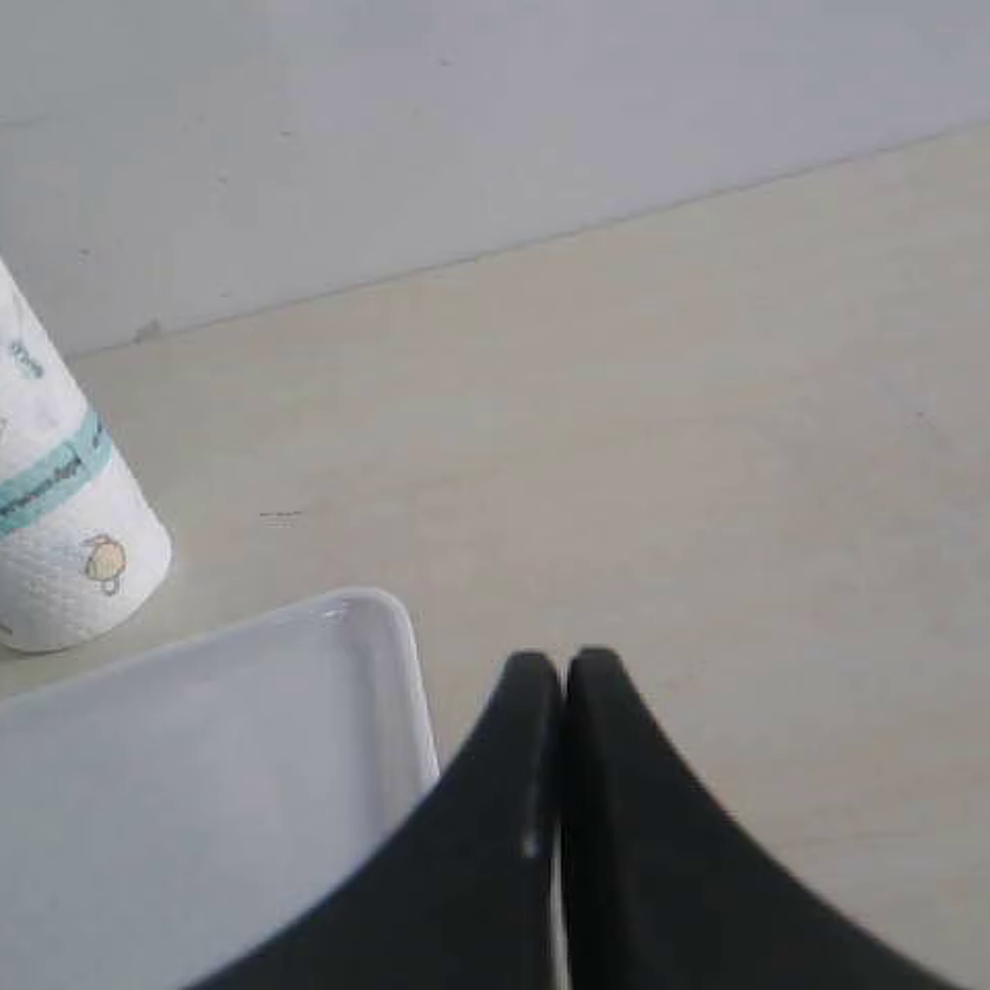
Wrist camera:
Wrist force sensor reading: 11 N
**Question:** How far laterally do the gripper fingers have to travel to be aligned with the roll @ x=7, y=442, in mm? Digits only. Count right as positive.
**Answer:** -206

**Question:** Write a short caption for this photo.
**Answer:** Gripper above a table with a tray and paper roll

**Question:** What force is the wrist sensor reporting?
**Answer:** 11 N

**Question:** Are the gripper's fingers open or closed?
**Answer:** The gripper is closed, or very nearly so.

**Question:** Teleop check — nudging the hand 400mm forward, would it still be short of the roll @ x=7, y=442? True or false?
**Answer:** false

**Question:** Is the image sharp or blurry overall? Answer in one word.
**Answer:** Blurry

